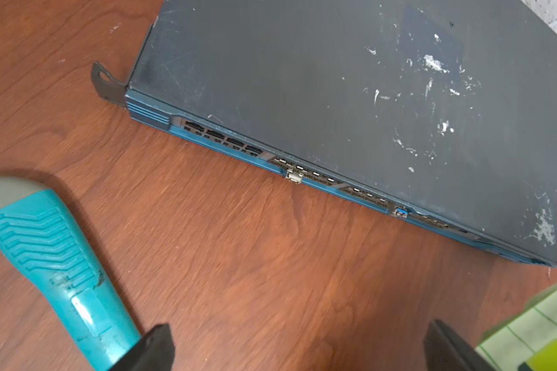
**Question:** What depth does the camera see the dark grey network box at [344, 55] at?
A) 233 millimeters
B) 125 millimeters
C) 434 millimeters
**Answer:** A) 233 millimeters

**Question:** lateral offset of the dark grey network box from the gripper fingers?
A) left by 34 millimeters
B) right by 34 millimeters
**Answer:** B) right by 34 millimeters

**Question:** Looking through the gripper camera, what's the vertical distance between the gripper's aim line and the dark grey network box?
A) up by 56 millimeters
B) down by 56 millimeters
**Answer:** A) up by 56 millimeters

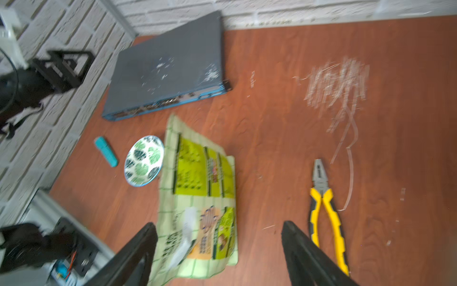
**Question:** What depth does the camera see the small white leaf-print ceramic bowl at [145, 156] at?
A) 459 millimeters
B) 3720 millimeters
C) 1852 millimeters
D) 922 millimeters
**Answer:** A) 459 millimeters

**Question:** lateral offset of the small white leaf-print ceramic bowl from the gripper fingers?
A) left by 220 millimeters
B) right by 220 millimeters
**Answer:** A) left by 220 millimeters

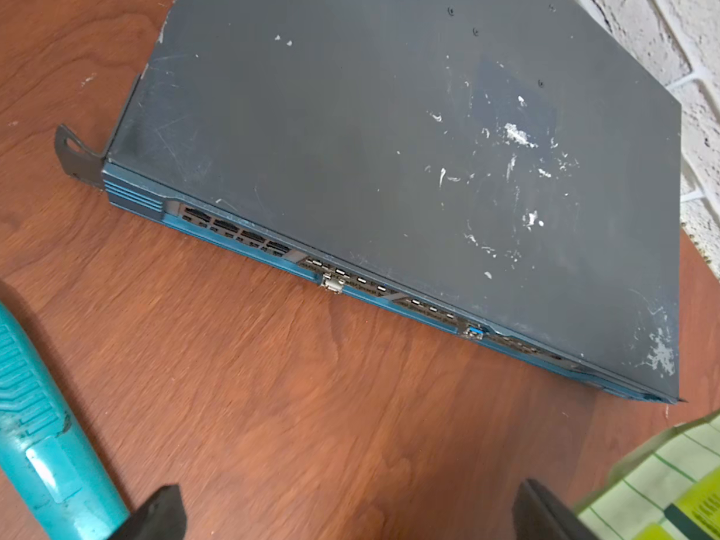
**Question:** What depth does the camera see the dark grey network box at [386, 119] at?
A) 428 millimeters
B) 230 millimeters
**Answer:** B) 230 millimeters

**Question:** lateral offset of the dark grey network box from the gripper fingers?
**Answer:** right by 20 millimeters

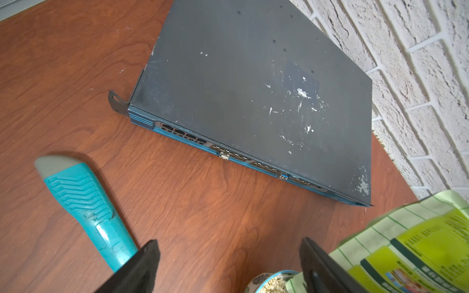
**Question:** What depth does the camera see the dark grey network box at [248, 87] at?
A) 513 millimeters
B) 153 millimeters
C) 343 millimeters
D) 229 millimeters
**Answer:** D) 229 millimeters

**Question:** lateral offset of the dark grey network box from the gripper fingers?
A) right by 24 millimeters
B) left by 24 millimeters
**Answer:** A) right by 24 millimeters

